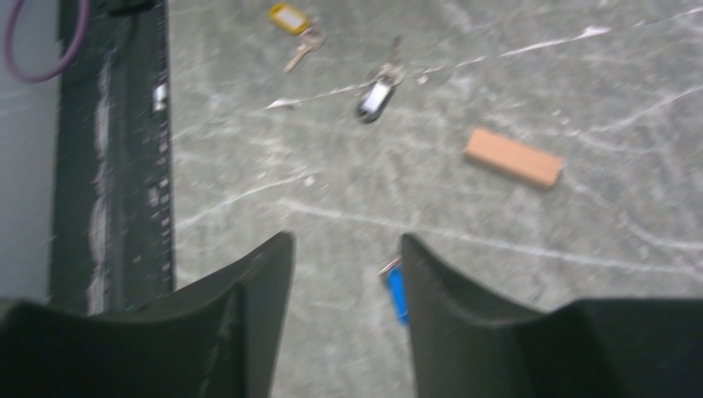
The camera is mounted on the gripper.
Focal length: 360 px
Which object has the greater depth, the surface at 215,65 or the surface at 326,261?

surface at 215,65

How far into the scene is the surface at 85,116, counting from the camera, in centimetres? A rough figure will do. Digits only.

37

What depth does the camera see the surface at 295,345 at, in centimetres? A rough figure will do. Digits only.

29

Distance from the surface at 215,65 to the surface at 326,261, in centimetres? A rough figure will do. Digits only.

24

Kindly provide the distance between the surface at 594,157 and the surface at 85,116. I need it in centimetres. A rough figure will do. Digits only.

49

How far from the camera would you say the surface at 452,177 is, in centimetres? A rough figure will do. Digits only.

31

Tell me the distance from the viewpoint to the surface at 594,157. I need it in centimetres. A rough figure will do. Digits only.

30

